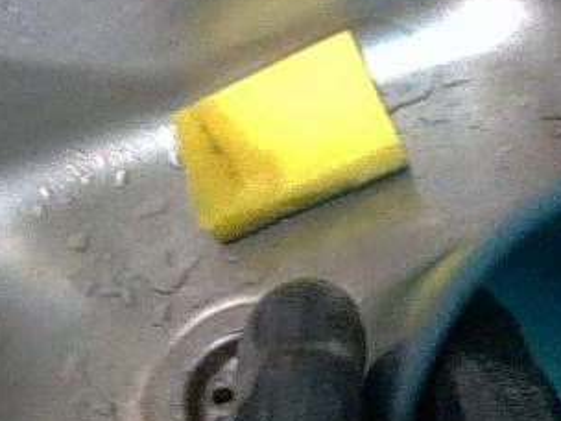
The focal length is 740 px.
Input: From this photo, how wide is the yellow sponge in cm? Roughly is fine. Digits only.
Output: 9
